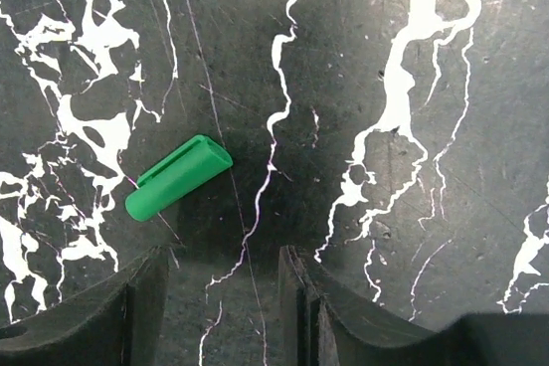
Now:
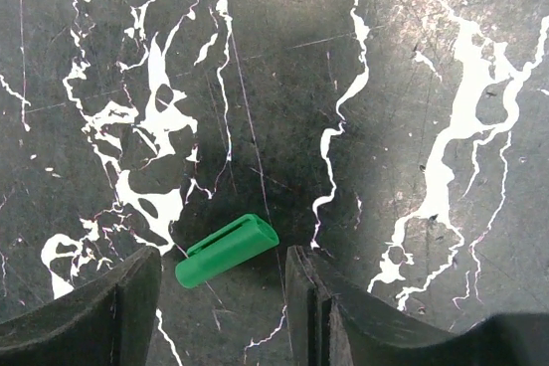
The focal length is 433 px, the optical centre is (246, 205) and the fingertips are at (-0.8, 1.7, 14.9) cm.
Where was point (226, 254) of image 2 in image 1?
[177, 182]
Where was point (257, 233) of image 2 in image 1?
[209, 156]
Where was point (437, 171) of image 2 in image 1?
[396, 77]
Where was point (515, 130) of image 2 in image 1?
[477, 26]
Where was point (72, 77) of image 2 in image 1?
out of view
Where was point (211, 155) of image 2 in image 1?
[156, 72]
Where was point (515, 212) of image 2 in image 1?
[479, 119]
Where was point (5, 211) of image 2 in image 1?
out of view
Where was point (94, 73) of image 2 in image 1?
out of view
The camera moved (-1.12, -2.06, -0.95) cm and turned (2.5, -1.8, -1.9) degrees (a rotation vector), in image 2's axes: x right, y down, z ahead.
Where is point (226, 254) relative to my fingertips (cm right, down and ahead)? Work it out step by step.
Match in image 1: (177, 182)
Lens distortion: small
With the camera's turn undone = (177, 182) rotated by (-2.5, 1.8, 1.9) degrees = (191, 199)
Disparity in y = 199 − 254 = -55 px
Pixels from centre = 199 − 205 = -6 px
Depth = (focal length × move down − pixels from centre × move ahead) ÷ disparity = (433 × (-2.06) − (-6) × (-0.95)) ÷ (-55) = (-891.98 − 5.7) ÷ (-55) = -897.68 ÷ (-55) = 16.3 cm
Right of the camera = (x − centre x) × depth ÷ focal length = (226 − 246) × 16.3 ÷ 433 = -0.8 cm
Down from the camera = (y − centre y) × depth ÷ focal length = (254 − 205) × 16.3 ÷ 433 = 1.8 cm
Offset = (right, down, depth) − fingertips = (-0.8, 1.8, 16.3) − (-0.8, 1.7, 14.9) = (0.0, 0.1, 1.4) cm
Between the fingers? maybe
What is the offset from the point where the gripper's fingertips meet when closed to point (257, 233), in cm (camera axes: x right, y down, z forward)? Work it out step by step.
Match in image 1: (209, 156)
Lens distortion: small
With the camera's turn undone = (209, 156) rotated by (-2.5, 1.8, 1.9) degrees = (224, 174)
Disparity in y = 174 − 233 = -59 px
Pixels from centre = 174 − 205 = -31 px
Depth = (focal length × move down − pixels from centre × move ahead) ÷ disparity = (433 × (-2.06) − (-31) × (-0.95)) ÷ (-59) = (-891.98 − 29.45) ÷ (-59) = -921.43 ÷ (-59) = 15.6 cm
Right of the camera = (x − centre x) × depth ÷ focal length = (257 − 246) × 15.6 ÷ 433 = 0.4 cm
Down from the camera = (y − centre y) × depth ÷ focal length = (233 − 205) × 15.6 ÷ 433 = 1.0 cm
Offset = (right, down, depth) − fingertips = (0.4, 1.0, 15.6) − (-0.8, 1.7, 14.9) = (1.2, -0.7, 0.7) cm
Between the fingers? maybe
